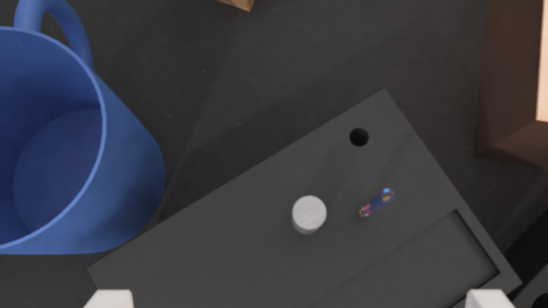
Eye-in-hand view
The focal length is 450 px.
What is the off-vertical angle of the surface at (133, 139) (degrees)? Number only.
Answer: 1
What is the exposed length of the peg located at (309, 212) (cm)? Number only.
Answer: 2.5
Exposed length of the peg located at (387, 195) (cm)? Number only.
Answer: 4.8
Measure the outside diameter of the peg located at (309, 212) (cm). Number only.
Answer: 1.3
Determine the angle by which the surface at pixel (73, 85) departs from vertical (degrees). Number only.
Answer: 2
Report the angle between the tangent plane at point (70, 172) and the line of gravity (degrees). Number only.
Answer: 90
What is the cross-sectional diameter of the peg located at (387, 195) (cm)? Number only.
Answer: 0.4
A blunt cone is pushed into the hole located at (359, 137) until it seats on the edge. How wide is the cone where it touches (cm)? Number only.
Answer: 0.9
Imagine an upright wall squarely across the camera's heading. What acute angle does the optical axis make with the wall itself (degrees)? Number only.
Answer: 14
